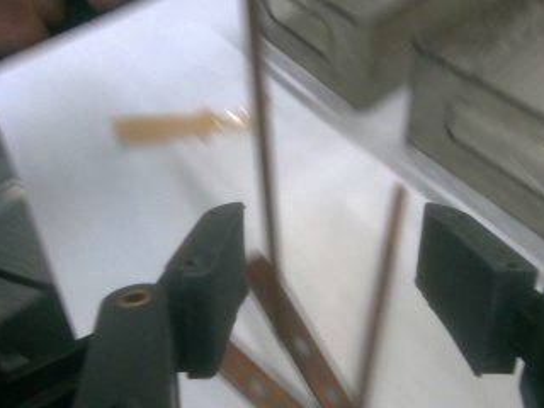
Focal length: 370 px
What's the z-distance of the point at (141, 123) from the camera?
298 mm

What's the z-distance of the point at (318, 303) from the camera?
210 mm

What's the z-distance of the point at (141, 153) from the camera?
298 mm

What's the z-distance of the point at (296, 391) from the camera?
188 mm

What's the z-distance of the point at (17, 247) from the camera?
1117 mm

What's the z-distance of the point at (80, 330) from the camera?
230 mm

